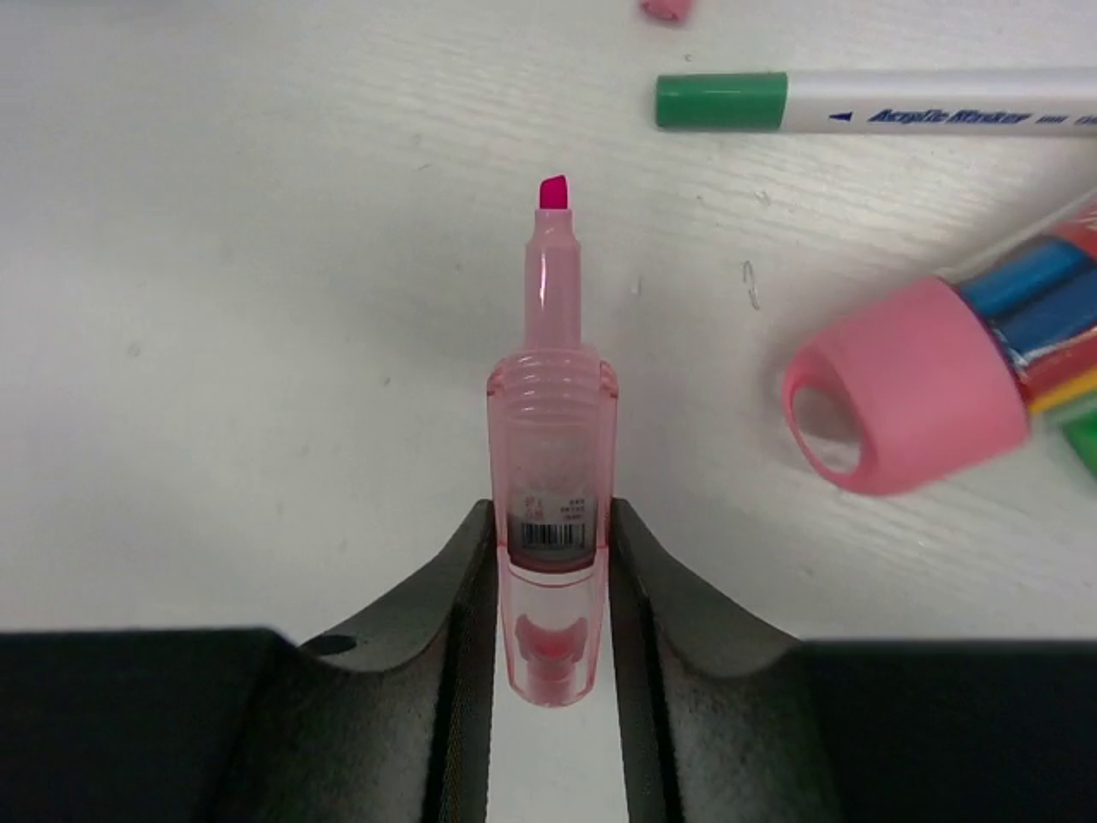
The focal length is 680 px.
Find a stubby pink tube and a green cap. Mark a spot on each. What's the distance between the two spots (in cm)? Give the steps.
Stubby pink tube: pixel (900, 386), depth ≈ 13.6 cm
Green cap: pixel (720, 102), depth ≈ 15.9 cm
Gap across the image ≈ 7.5 cm
Depth gap = 15.9 - 13.6 = 2.3 cm
Straight-line distance = √(gap across the image² + depth gap²) = √(7.5² + 2.3²) = 7.8 cm
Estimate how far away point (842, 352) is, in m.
0.140
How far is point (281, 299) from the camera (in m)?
0.199
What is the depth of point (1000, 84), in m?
0.152
